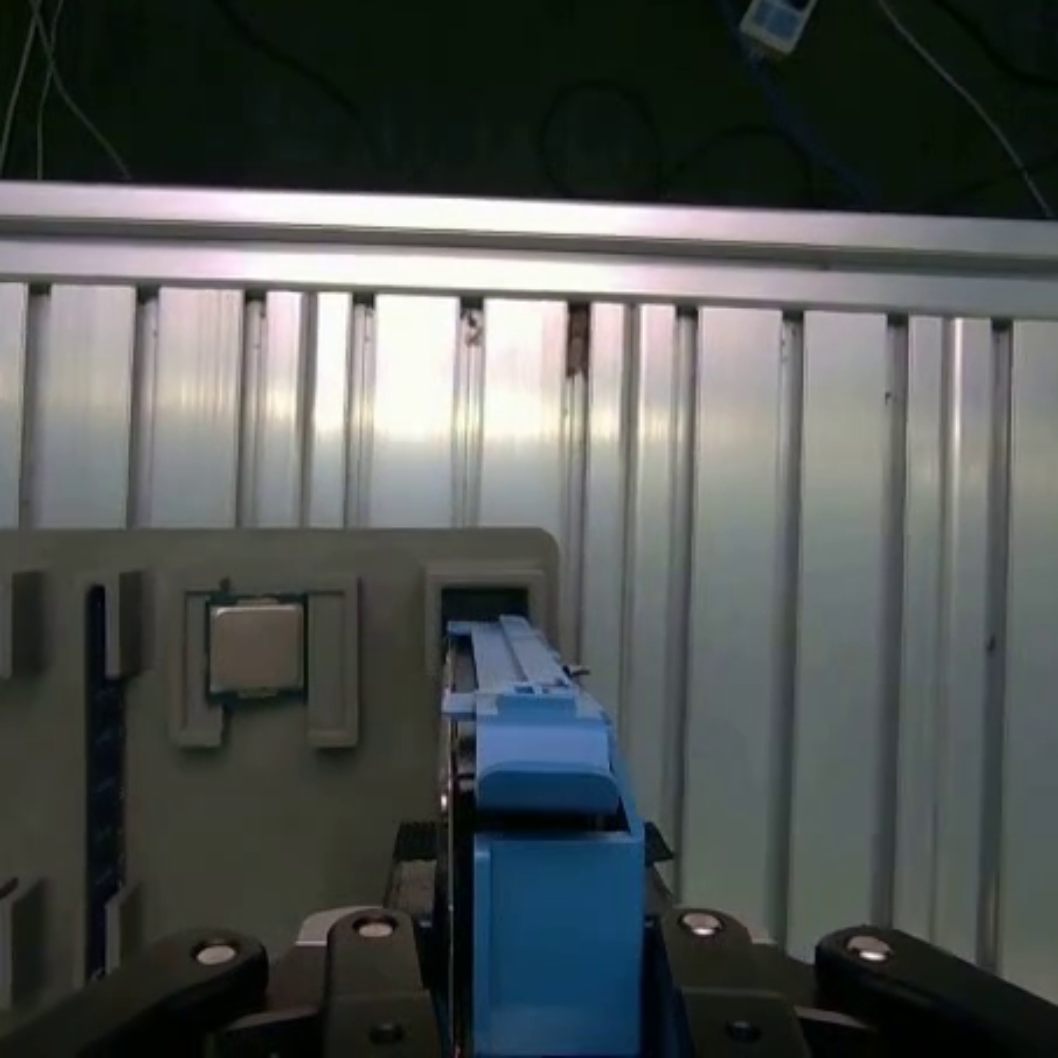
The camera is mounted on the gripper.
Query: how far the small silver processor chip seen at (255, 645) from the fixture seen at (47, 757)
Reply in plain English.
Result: The direct distance between the small silver processor chip seen at (255, 645) and the fixture seen at (47, 757) works out to 8.7 centimetres.
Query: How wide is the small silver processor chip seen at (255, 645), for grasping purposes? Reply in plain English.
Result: Side to side, the width of the small silver processor chip seen at (255, 645) is about 3.3 centimetres.
